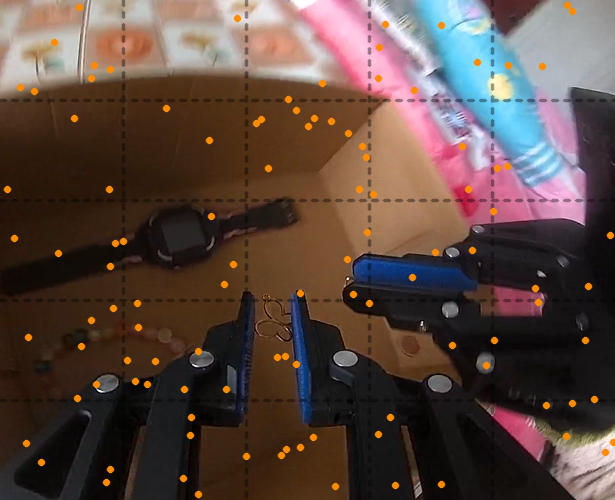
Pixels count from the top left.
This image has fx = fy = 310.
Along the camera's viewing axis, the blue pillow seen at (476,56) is 481 millimeters out.
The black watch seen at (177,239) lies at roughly 189 millimeters from the camera.
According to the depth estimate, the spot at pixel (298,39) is 362 millimeters from the camera.
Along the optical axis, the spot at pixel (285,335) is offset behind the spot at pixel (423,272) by 97 millimeters.
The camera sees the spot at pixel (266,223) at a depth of 241 millimeters.
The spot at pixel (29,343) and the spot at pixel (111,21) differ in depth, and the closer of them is the spot at pixel (29,343).
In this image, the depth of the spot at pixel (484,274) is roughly 122 millimeters.
